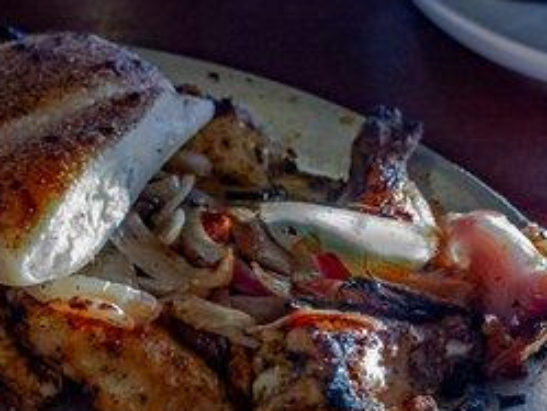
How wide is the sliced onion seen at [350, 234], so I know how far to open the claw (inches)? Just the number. 0.6
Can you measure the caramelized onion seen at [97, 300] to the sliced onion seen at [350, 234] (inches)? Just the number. 3.3
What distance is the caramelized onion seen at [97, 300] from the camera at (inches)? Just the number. 22.5
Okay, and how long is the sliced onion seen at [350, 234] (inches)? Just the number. 2.1
